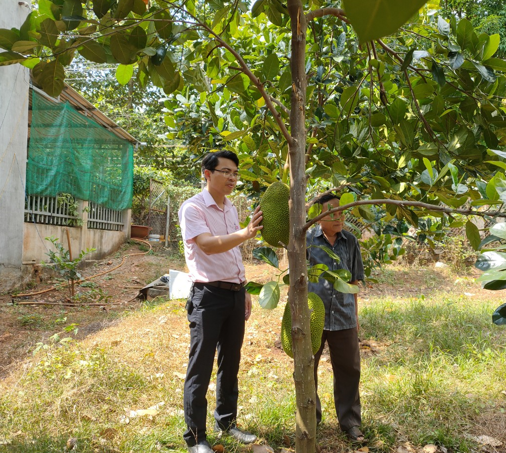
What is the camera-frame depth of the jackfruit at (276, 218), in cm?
141.3
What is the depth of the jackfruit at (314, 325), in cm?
162.7
